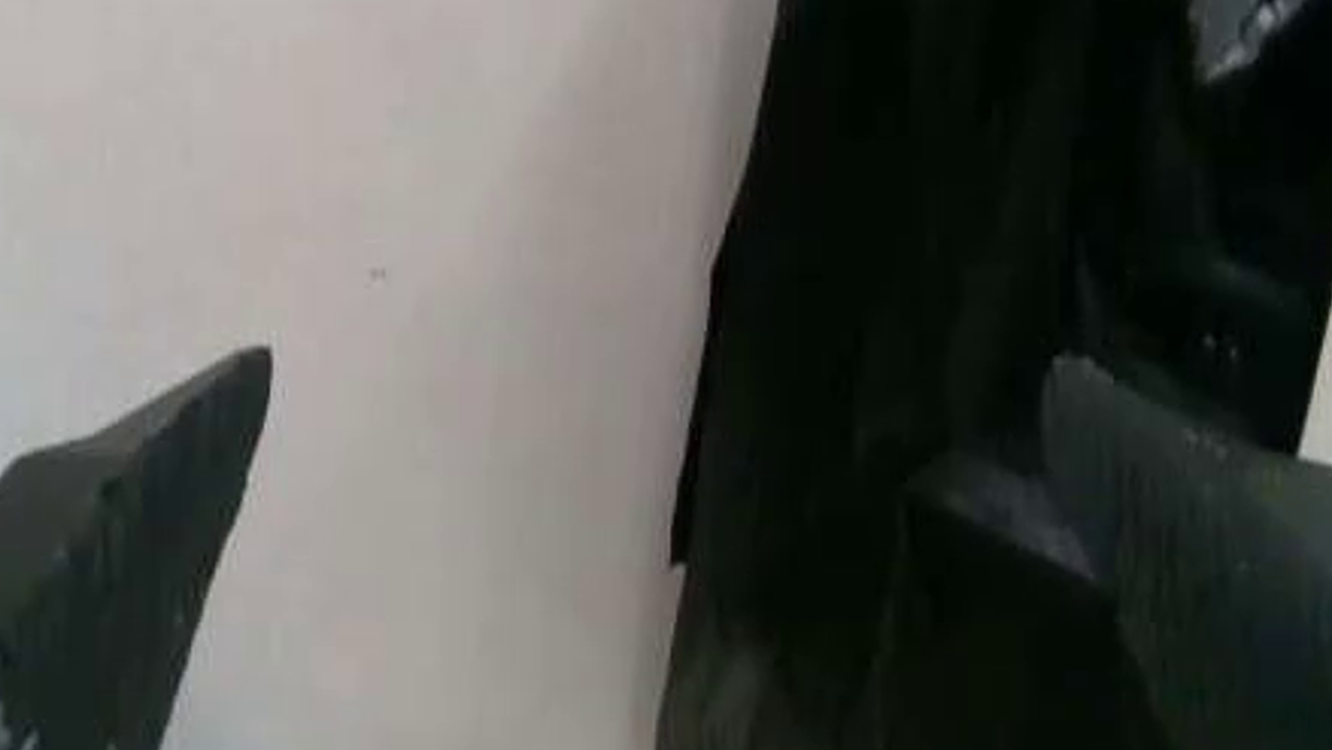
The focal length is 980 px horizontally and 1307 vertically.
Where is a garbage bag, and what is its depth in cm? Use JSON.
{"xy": [999, 180], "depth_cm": 45.8}
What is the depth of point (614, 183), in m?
0.467
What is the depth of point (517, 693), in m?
0.517
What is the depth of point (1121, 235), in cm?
44.6
